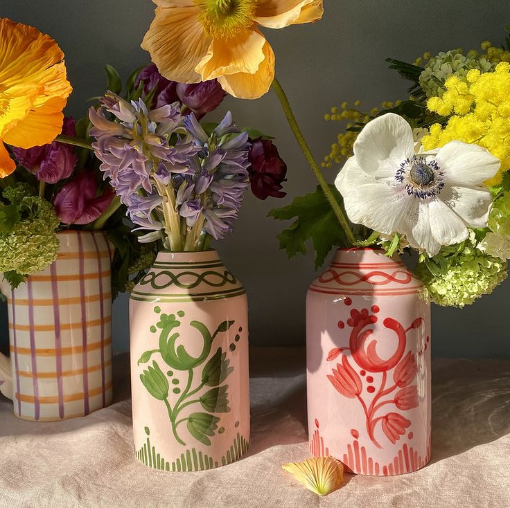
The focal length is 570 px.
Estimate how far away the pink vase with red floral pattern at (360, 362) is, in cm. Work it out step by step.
Endpoints: (369, 249), (367, 475)
Actual span ≈ 22.8 cm
Span in the image = √((369 − 367)² + (475 − 249)²) = 226 px
Depth = focal length × actual span / span in the image = 570 × 22.8 / 226 = 57.5 cm
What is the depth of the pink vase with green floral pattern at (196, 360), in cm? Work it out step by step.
Endpoints: (186, 252), (190, 471)
Actual span ≈ 22.5 cm
Span in the image = √((190 − 186)² + (471 − 252)²) = 219 px
Depth = focal length × actual span / span in the image = 570 × 22.5 / 219 = 58.6 cm
